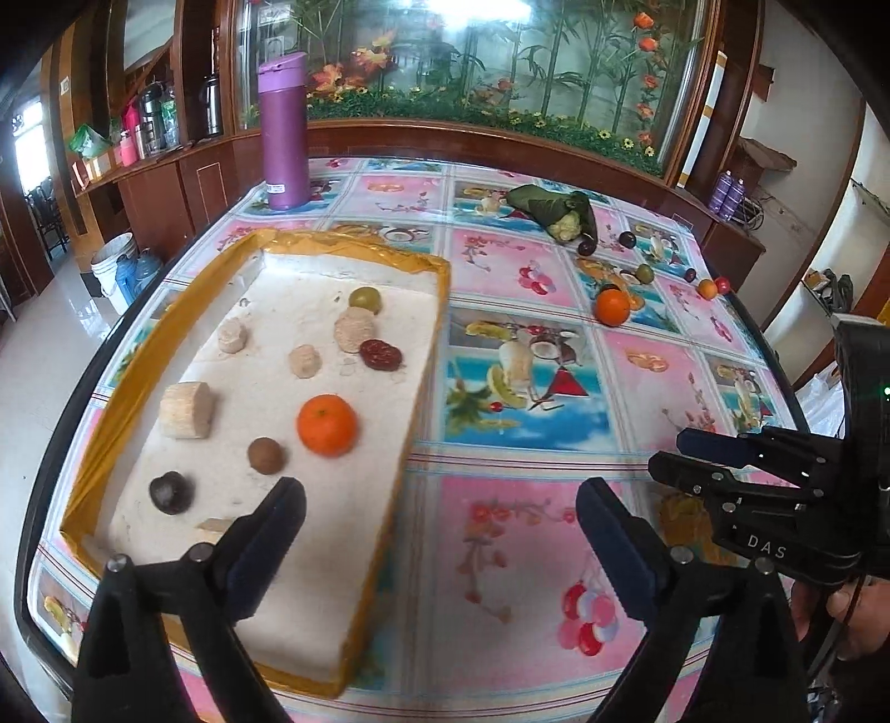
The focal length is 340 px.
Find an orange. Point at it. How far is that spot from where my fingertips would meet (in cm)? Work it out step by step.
Where the fingertips would meet: at (439, 472), depth ≈ 13.1 cm
Orange: at (326, 425), depth ≈ 17.4 cm
Ahead = object depth - fingertip depth = 17.4 - 13.1 = 4.3 cm
Right of the fingertips ≈ -6.0 cm
Down from the fingertips ≈ -1.2 cm
Straight-line distance = sqrt(ahead^2 + right^2 + down^2) = sqrt(4.3^2 + (-6.0)^2 + (-1.2)^2) = 7.5 cm
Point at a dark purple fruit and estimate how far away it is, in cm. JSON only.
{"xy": [171, 493], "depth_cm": 14.3}
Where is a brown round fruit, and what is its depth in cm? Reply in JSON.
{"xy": [264, 452], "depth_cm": 16.8}
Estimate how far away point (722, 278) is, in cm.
40.2
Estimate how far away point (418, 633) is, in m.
0.137
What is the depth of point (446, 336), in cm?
26.3
